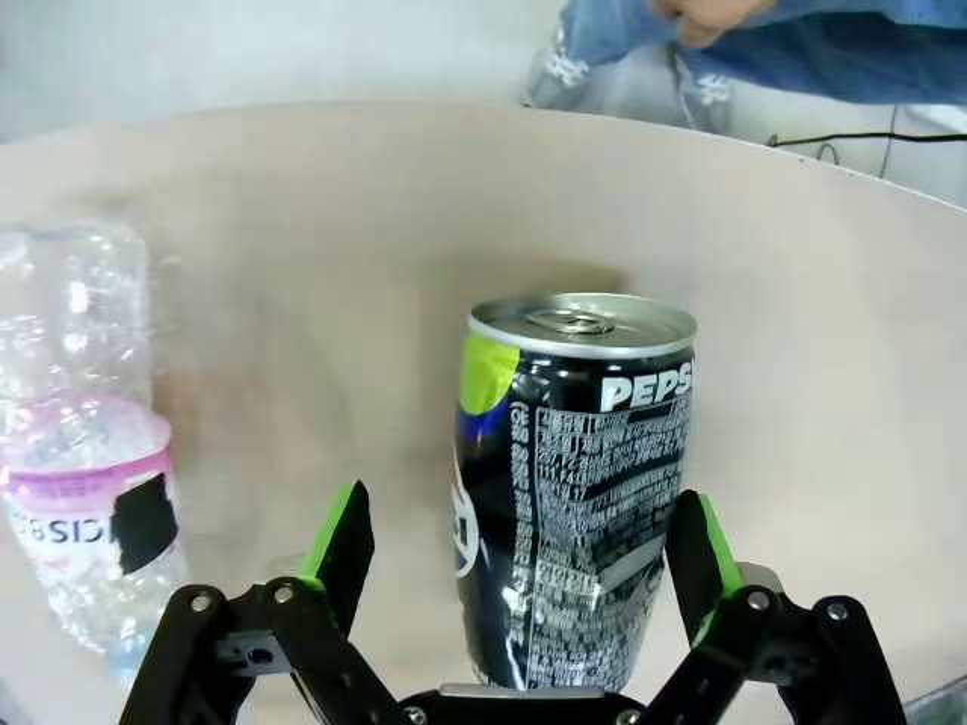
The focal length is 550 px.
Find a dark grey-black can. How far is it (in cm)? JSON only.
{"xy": [577, 484], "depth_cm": 10.9}
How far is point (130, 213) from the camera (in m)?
0.131
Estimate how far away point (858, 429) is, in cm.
15.9
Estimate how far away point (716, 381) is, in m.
0.151
